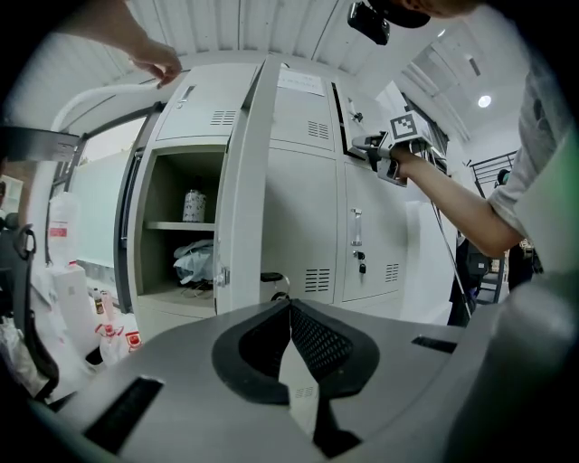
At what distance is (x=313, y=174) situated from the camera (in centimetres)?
35.5

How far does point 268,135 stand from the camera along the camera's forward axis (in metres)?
0.10

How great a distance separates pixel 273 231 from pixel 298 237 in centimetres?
6.2

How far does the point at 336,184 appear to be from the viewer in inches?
14.54

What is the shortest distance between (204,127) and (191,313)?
19.93 inches

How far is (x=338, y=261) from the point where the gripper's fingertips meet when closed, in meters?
0.28

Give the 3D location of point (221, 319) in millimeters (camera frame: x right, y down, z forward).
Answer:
(-43, 55, 74)

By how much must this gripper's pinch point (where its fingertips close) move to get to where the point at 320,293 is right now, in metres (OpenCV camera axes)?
(0.078, 0.108, 0.235)

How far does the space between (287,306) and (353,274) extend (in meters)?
0.33

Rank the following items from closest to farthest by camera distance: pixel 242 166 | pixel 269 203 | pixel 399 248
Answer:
1. pixel 242 166
2. pixel 269 203
3. pixel 399 248

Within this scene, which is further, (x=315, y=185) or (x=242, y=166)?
(x=315, y=185)

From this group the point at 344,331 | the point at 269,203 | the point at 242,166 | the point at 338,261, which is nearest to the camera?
the point at 344,331

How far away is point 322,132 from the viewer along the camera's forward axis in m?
0.37

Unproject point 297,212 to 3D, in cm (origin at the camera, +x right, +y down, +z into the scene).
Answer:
(2.1, -5.5, 34.1)

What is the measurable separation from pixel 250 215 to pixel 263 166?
0.137 feet

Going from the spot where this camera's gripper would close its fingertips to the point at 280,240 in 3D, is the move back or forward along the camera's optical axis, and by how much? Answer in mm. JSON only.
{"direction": "forward", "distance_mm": 219}

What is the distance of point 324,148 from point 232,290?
43.2cm

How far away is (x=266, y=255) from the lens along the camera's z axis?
1.053 feet

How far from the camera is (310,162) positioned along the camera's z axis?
0.35m

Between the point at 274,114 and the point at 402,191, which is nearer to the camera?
the point at 274,114

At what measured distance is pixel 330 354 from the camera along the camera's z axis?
6.0cm

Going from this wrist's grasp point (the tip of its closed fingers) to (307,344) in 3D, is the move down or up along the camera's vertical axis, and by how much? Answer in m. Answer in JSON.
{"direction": "down", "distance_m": 0.025}

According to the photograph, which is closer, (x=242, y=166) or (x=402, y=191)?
(x=242, y=166)

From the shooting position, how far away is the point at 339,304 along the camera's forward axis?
35.7 cm

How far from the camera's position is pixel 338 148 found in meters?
0.38

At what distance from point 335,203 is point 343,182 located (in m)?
0.07

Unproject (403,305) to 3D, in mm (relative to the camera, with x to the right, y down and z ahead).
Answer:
(449, 282, 407)
